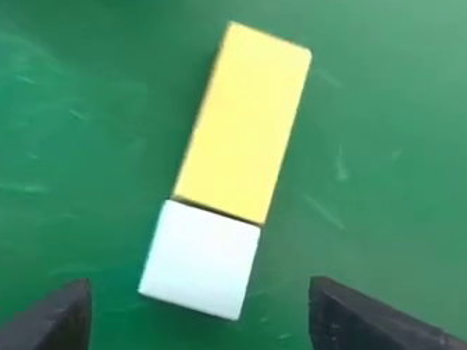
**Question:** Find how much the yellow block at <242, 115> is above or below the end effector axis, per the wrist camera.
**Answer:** 3.7 cm up

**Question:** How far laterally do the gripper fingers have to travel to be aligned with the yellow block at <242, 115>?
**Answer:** 1.4 cm right

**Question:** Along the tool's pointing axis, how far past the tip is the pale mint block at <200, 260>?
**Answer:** 3.3 cm

